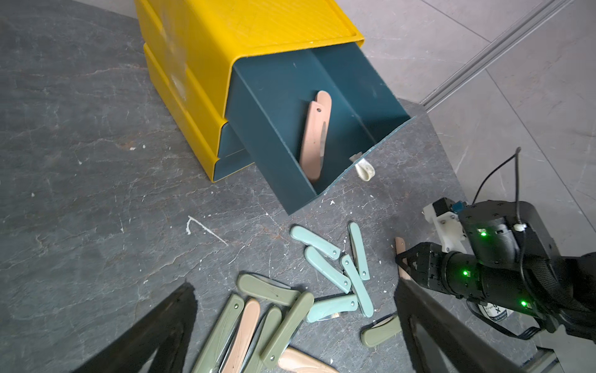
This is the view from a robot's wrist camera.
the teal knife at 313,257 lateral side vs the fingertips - right
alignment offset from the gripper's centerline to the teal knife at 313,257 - right 2.7 centimeters, then down 17.7 centimeters
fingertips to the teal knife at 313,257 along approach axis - 19.2 centimeters
